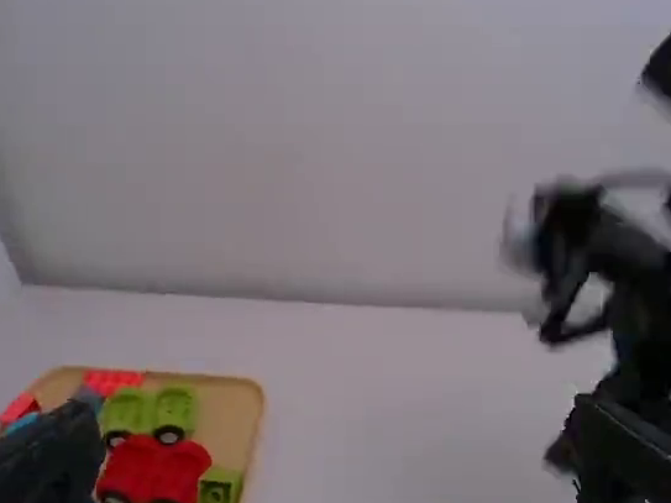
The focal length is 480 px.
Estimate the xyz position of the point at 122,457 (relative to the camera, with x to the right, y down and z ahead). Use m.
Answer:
(-0.198, 0.192, 0.446)

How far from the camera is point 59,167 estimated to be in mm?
619

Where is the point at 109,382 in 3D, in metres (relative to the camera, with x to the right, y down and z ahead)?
(-0.252, 0.146, 0.534)

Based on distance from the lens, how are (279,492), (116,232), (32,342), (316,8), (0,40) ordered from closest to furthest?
(279,492), (316,8), (0,40), (32,342), (116,232)

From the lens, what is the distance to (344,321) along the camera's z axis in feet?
2.120

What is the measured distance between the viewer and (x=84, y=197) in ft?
2.100

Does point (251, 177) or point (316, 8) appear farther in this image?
point (251, 177)

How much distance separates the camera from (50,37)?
1.736 feet

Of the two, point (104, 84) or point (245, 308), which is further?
point (245, 308)

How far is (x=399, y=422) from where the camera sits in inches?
20.36

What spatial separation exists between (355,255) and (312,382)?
185 mm

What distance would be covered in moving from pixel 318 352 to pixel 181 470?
0.214 meters

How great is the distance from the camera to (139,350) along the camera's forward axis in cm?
60.1

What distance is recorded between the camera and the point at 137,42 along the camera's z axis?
52.6cm

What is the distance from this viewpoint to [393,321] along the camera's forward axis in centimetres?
64.7

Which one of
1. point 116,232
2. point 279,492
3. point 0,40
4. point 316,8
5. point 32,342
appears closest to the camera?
point 279,492

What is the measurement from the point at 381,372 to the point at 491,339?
0.156 meters

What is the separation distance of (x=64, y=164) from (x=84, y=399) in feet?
0.985

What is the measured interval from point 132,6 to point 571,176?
532 millimetres

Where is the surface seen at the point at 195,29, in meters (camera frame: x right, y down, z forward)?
(-0.151, -0.240, 0.514)

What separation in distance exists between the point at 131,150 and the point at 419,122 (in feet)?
1.163

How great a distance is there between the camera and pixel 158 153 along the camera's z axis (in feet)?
1.963

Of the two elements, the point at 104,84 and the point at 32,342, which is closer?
the point at 104,84
